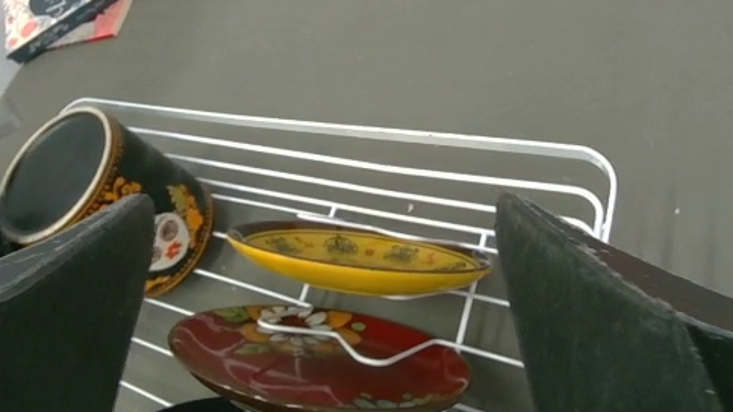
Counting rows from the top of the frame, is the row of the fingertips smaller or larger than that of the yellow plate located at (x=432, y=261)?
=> Smaller.
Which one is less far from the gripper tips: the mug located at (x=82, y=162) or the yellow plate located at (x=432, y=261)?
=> The yellow plate.
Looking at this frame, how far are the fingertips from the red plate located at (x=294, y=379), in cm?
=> 15.1 centimeters.
